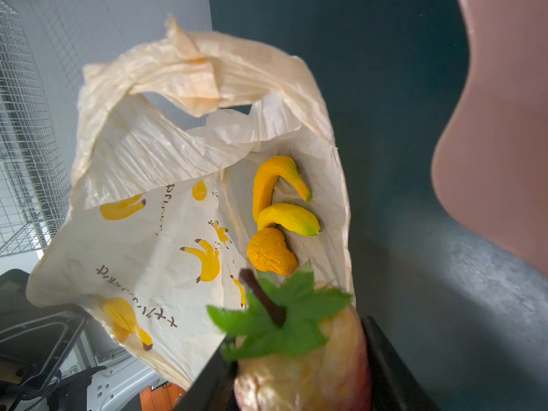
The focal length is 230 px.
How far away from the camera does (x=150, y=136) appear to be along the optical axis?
0.411 feet

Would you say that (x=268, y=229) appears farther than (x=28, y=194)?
No

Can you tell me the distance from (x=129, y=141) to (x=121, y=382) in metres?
0.44

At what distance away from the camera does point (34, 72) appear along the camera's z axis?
478 mm

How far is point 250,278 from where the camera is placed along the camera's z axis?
0.273 feet

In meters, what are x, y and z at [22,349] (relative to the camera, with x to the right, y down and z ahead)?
(-0.167, 0.090, 0.172)

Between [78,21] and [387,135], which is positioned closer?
[387,135]

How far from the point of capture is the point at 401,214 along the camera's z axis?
0.18 metres

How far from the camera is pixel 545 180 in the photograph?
76mm

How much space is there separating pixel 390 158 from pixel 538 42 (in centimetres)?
10.9

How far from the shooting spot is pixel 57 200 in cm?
53.0

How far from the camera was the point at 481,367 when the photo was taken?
5.88 inches

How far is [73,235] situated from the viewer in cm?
16.7

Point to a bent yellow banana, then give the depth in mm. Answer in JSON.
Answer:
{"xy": [265, 188], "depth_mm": 381}

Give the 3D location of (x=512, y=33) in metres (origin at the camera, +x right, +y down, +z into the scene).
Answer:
(0.093, -0.063, 0.081)

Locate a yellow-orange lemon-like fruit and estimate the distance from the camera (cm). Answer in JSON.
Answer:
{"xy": [271, 250], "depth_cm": 36.4}

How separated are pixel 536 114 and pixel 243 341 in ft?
0.43

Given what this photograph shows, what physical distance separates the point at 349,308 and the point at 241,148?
103 millimetres

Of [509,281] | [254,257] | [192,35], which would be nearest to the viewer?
[192,35]
